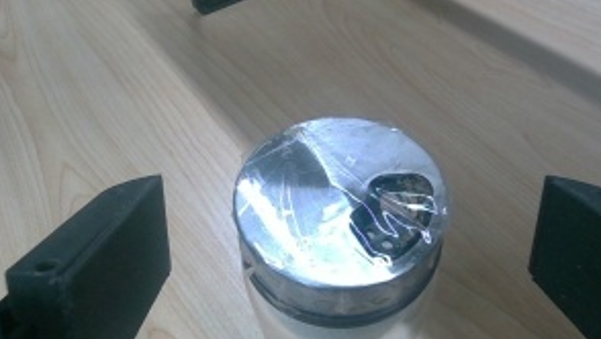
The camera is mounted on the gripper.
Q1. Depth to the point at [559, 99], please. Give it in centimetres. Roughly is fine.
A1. about 41 centimetres

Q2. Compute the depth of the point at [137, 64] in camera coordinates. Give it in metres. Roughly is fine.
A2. about 0.49 metres

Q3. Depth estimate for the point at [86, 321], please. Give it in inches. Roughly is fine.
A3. about 3 inches

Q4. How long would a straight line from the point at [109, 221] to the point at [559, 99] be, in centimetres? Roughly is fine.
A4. about 44 centimetres

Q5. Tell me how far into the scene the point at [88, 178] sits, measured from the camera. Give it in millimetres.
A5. about 384 millimetres

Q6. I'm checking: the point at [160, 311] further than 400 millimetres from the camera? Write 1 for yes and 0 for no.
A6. 0

